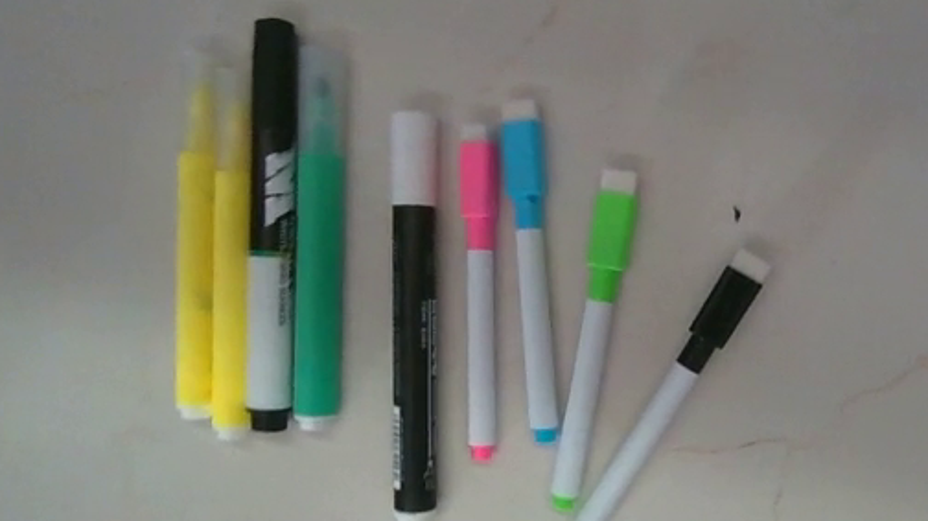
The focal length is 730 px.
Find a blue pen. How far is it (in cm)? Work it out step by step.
Pixel: (523, 164)
Edges: (519, 99), (542, 443)
Apparent size = √((542 - 519)² + (443 - 99)²) = 345 px
Actual size ≈ 11.4 cm
Depth = focal length × actual size / apparent size = 730 × 11.4 / 345 = 24.1 cm
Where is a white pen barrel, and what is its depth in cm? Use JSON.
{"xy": [660, 413], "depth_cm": 24.0}
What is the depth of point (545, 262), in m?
0.247
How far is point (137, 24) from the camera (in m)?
0.272
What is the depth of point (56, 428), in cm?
30.0
